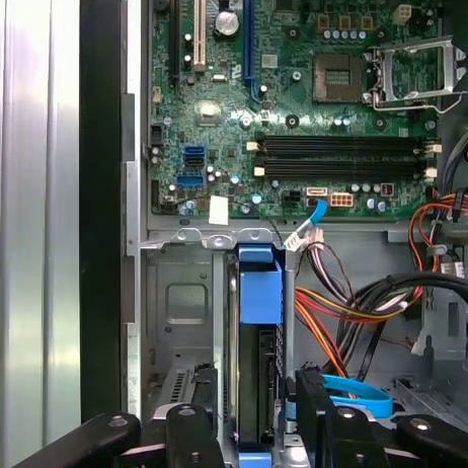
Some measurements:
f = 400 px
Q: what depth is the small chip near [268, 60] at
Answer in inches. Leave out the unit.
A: 13.1
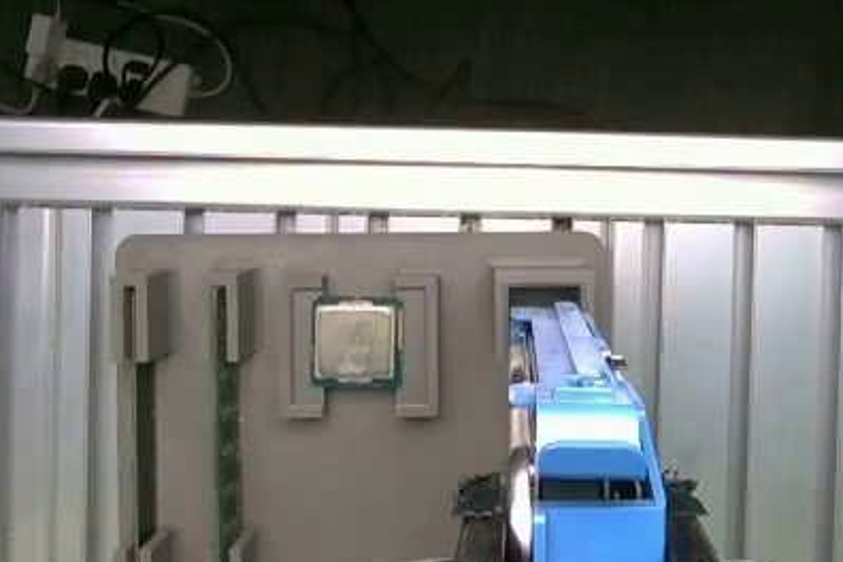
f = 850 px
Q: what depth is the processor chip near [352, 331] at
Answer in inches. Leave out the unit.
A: 13.4
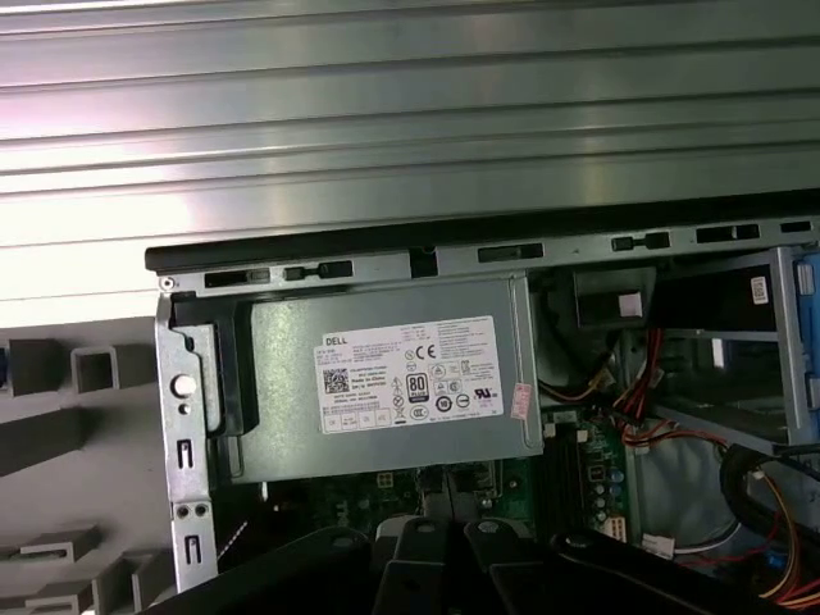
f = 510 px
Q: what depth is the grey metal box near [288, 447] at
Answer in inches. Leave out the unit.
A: 8.4
